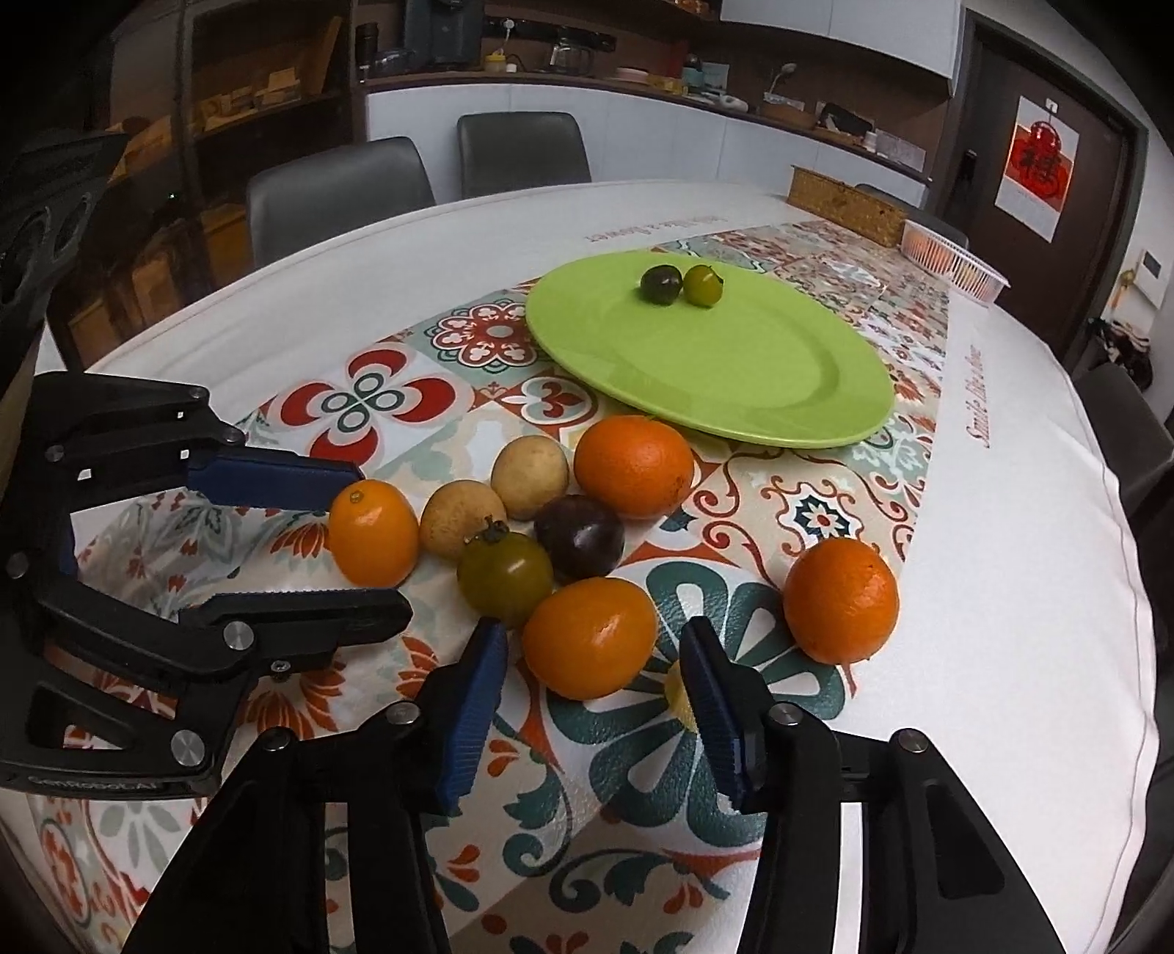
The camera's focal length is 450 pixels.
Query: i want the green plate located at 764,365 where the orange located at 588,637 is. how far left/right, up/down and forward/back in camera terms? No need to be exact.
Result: left 10 centimeters; down 11 centimeters; back 13 centimeters
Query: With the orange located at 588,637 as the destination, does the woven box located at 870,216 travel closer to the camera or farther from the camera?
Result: closer
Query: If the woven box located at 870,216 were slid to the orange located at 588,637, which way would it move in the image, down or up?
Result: down
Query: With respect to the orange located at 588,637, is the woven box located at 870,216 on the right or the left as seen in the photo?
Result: right
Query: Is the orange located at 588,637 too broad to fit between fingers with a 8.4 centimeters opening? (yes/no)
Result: no
